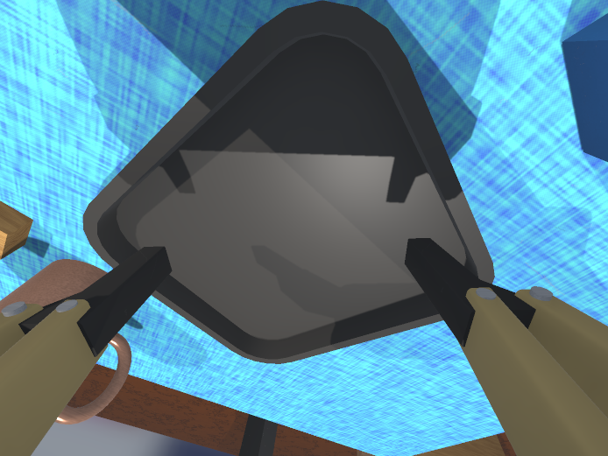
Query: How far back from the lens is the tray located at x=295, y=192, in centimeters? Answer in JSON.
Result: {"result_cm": 14.2}
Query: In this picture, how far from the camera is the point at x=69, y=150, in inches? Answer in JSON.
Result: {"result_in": 5.7}
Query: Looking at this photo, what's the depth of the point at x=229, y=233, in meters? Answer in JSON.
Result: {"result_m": 0.164}
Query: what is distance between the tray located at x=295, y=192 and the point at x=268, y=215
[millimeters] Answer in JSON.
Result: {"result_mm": 24}
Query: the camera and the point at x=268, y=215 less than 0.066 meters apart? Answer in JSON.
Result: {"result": false}
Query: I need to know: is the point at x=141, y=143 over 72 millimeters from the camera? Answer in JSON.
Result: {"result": true}
